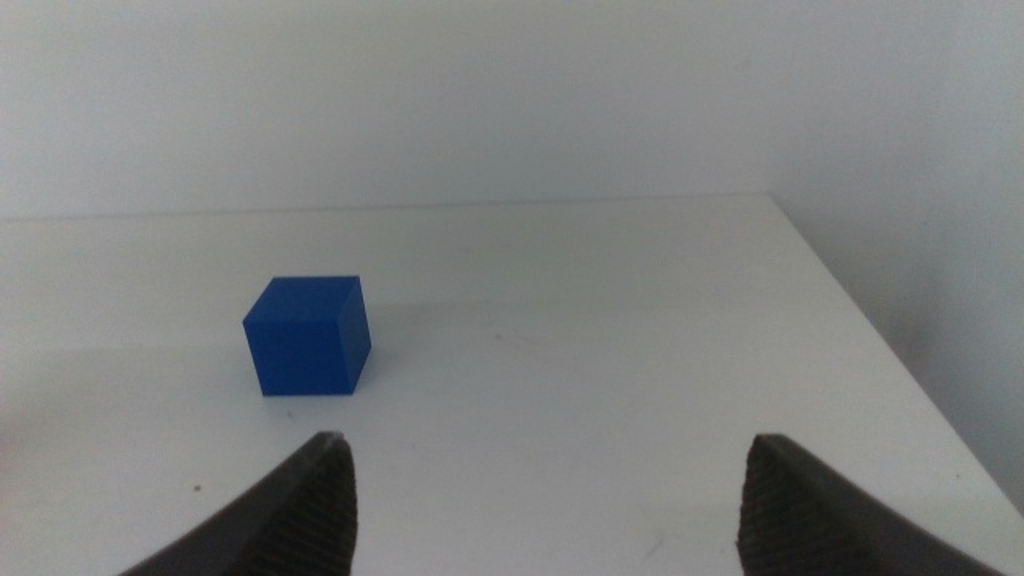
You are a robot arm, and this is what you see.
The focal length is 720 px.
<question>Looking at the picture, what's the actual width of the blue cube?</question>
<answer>0.071 m</answer>
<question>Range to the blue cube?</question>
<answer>0.391 m</answer>
